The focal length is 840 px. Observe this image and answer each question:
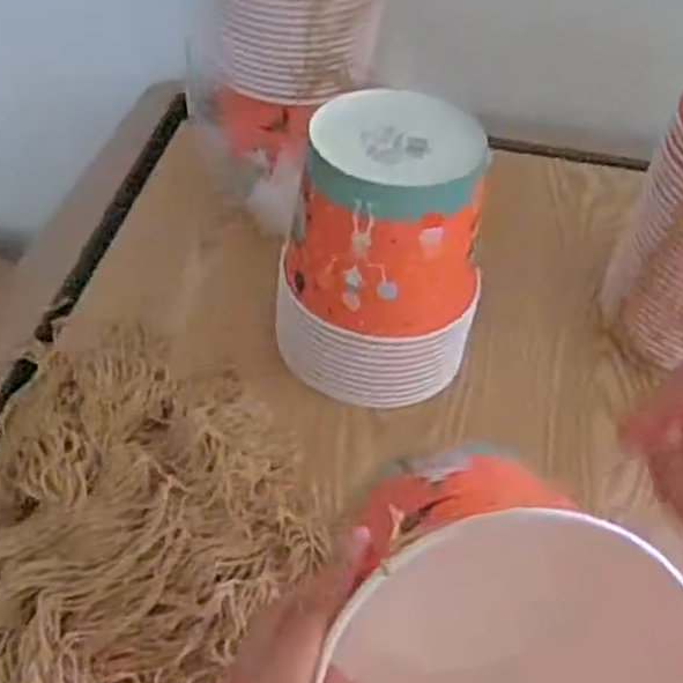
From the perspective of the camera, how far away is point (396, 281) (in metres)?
0.617

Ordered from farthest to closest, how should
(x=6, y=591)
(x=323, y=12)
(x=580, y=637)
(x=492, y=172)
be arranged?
1. (x=492, y=172)
2. (x=323, y=12)
3. (x=6, y=591)
4. (x=580, y=637)

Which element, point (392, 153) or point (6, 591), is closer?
point (6, 591)

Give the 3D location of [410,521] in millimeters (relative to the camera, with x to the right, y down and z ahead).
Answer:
(29, 74, 352)

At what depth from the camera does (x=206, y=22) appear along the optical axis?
78.7 cm

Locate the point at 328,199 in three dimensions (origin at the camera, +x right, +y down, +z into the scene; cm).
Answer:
(-0.9, -10.2, 59.3)

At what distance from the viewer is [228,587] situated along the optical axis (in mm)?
544

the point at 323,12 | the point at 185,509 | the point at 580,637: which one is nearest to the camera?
the point at 580,637

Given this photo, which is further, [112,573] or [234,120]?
[234,120]

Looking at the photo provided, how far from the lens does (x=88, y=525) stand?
0.536 meters

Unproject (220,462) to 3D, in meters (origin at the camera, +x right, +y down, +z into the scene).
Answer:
(-0.083, 0.082, 0.585)

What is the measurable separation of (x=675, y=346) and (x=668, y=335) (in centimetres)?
1.2

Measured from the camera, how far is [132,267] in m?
0.787

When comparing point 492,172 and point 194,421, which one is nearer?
point 194,421

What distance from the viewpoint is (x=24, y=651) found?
0.485 metres

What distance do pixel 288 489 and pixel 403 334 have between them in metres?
0.146

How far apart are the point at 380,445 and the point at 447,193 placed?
0.685ft

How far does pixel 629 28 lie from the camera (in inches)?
30.87

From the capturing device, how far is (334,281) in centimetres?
62.0

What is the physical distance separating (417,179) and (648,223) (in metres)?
0.245

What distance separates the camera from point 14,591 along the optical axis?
505 mm

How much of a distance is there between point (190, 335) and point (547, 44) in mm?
450

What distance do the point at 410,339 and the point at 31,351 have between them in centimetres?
32.3
